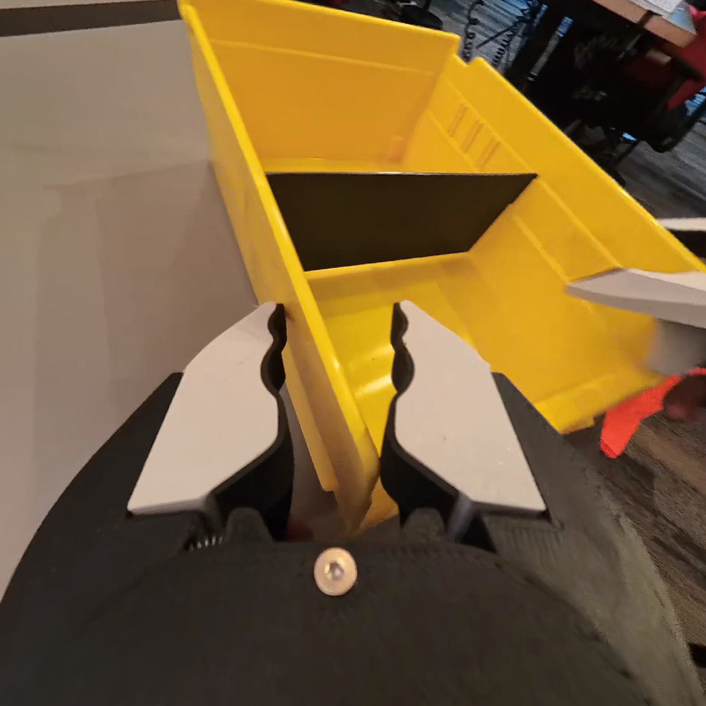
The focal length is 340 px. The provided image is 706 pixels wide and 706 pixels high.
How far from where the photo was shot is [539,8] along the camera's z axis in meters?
2.29

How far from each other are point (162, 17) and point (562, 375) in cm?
53.4

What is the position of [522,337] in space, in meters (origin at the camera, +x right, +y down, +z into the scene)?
(0.120, -0.013, 0.250)

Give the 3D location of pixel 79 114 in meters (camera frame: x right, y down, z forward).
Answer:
(-0.212, -0.185, 0.244)

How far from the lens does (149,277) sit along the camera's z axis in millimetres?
199

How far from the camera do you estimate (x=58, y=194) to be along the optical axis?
8.11 inches

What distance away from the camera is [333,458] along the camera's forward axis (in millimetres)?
128

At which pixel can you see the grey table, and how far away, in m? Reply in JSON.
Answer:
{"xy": [62, 191], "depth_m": 0.209}

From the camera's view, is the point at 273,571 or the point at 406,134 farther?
the point at 406,134

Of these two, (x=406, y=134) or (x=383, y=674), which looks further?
(x=406, y=134)

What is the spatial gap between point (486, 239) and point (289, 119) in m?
0.18

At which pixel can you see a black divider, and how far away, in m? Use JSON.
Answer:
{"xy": [380, 213], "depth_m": 0.199}

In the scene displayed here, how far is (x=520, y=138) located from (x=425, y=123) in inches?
3.81

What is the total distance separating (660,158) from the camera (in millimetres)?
2896

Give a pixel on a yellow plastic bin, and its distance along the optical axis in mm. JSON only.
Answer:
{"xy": [327, 103], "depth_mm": 254}

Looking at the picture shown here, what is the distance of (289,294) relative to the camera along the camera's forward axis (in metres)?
0.12

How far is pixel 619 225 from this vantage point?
0.653ft

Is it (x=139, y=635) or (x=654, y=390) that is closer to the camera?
(x=139, y=635)

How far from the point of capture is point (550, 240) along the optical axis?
0.750ft

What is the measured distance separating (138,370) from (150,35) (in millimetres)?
382
